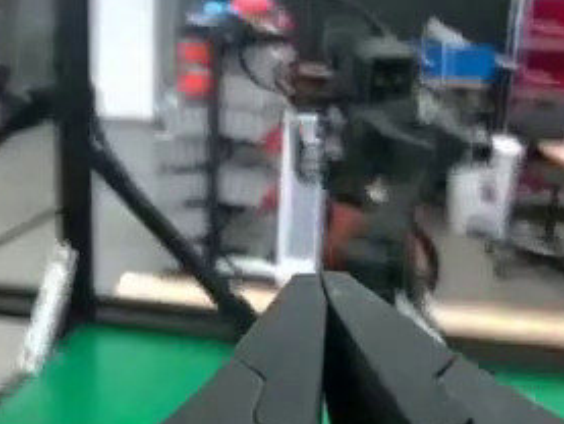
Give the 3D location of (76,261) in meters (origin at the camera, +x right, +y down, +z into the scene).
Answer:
(-0.247, 0.059, 0.781)

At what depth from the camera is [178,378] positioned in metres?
0.661

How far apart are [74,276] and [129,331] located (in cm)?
9.8

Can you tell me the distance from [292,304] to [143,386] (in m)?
0.588

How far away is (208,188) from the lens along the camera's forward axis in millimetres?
2823

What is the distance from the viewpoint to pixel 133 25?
3.807 metres

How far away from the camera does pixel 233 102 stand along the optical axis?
8.944 feet

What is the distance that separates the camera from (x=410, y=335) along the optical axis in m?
0.081

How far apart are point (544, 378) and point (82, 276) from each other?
20.67 inches

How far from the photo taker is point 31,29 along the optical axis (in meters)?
3.724

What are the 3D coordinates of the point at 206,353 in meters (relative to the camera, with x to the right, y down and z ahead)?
(-0.082, 0.151, 0.710)

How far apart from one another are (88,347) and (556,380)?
19.34 inches

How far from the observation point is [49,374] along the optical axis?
2.143ft

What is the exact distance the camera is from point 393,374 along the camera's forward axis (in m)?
0.071

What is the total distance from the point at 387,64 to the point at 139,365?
0.389m

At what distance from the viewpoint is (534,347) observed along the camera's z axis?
2.393ft

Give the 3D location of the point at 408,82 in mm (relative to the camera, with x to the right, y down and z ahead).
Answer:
(109, -113, 573)
